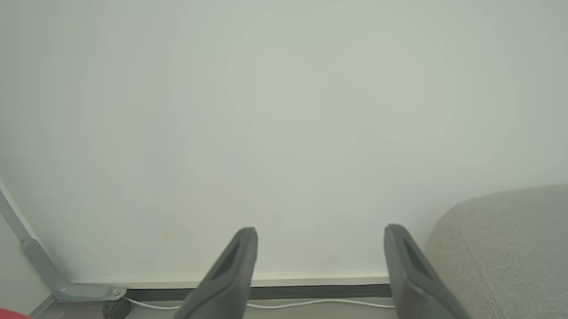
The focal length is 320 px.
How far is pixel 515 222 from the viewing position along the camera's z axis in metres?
0.350

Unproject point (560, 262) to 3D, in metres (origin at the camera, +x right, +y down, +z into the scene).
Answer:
(0.270, 0.098, 0.270)

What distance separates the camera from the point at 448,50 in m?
0.512

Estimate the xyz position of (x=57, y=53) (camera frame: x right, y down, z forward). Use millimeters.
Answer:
(-425, -195, 658)

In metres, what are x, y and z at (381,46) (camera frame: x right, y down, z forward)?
(0.159, -0.184, 0.532)

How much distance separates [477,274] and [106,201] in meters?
0.785

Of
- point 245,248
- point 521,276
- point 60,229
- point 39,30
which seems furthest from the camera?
point 60,229

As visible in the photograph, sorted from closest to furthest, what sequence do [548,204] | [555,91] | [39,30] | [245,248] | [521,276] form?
[245,248] < [521,276] < [548,204] < [555,91] < [39,30]

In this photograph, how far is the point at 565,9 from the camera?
452mm

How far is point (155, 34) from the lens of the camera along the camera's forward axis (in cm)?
60.6

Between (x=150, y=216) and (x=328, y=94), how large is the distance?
0.508 metres

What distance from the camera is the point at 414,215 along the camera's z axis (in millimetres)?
636

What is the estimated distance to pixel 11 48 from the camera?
672 millimetres

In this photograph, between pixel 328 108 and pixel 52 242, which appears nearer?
pixel 328 108

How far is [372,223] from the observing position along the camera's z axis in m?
0.662

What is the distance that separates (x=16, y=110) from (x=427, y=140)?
843mm

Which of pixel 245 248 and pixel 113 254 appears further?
pixel 113 254

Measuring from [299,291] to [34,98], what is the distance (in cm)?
71.1

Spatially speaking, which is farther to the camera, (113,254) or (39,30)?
(113,254)

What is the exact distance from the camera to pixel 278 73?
23.02 inches

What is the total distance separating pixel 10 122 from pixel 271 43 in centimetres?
60.3

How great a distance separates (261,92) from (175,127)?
19.5cm

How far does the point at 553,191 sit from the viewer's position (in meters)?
0.405
